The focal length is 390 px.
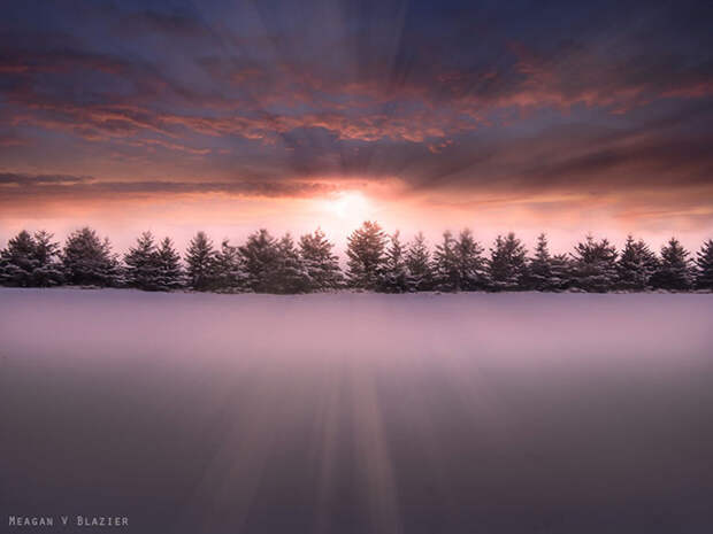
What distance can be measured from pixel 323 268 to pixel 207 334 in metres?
19.1

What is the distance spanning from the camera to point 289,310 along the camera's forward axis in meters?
17.8

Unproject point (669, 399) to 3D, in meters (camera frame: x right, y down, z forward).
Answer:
(4.37, 1.84, 5.50)

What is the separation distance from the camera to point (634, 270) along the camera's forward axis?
3281 centimetres

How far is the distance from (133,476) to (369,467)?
211cm

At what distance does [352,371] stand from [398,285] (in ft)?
75.6

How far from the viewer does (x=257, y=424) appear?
462 centimetres

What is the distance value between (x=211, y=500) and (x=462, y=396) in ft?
12.1

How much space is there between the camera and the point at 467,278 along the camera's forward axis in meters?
30.8

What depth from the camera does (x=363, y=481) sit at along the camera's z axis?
3492 millimetres

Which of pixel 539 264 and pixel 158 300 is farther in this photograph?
pixel 539 264

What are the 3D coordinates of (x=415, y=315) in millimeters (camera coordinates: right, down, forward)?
(2426, 1978, 16172)

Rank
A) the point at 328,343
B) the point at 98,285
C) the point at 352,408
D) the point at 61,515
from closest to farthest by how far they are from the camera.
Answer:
the point at 61,515 < the point at 352,408 < the point at 328,343 < the point at 98,285

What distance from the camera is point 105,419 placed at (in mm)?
4703

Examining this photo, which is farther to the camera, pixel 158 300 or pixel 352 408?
pixel 158 300

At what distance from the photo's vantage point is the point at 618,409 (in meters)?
5.10

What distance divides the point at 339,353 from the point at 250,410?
3.70 metres

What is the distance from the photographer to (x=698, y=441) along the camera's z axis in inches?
165

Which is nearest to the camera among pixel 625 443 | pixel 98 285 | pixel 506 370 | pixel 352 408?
pixel 625 443

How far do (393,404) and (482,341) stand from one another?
17.8 ft

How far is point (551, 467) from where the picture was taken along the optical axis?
144 inches

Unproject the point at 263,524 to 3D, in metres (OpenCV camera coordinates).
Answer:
(-0.69, 1.91, 2.92)

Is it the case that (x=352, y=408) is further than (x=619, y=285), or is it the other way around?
(x=619, y=285)
